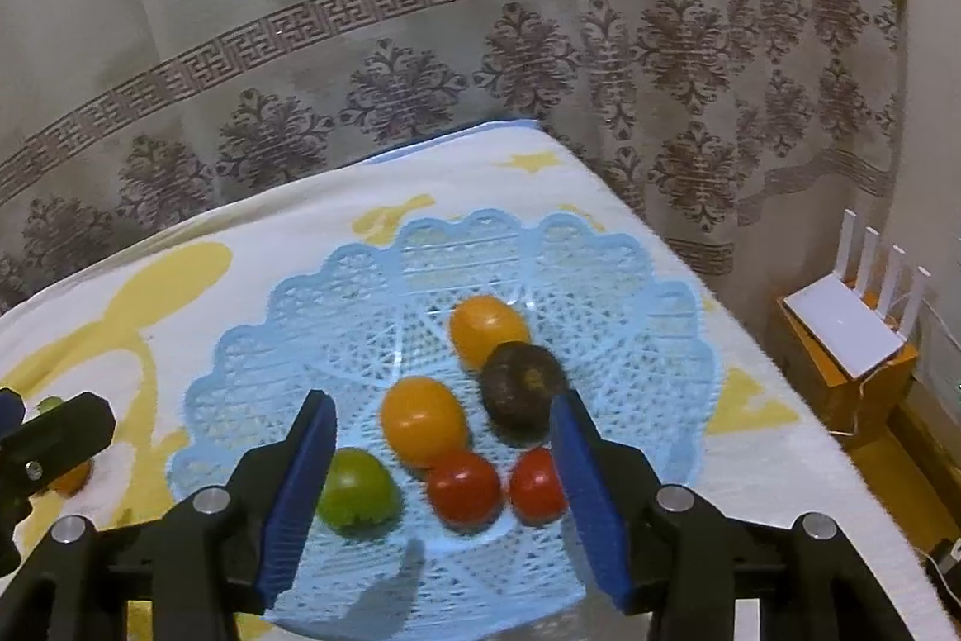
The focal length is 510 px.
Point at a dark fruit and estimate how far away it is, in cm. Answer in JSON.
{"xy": [521, 383], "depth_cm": 20.1}
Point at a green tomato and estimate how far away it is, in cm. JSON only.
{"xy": [356, 488], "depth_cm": 18.0}
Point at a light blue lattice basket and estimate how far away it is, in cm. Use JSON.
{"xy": [247, 346], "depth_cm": 23.8}
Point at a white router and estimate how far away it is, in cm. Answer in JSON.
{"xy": [849, 325], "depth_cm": 67.6}
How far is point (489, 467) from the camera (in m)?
0.176
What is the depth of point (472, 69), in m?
0.542
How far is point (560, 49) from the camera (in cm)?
54.0
